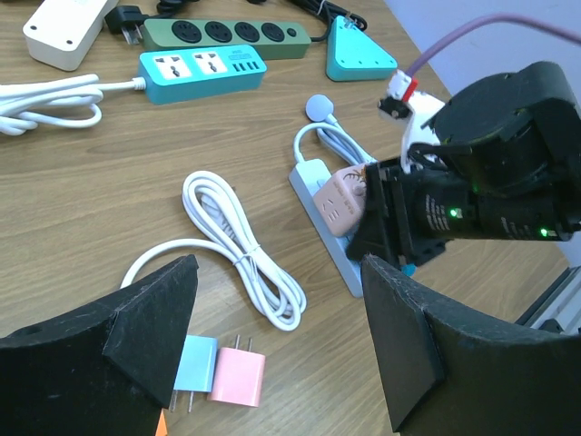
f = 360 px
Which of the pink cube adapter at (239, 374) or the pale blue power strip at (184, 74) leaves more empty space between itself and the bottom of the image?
the pale blue power strip
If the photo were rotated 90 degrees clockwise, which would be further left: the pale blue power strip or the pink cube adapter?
the pink cube adapter
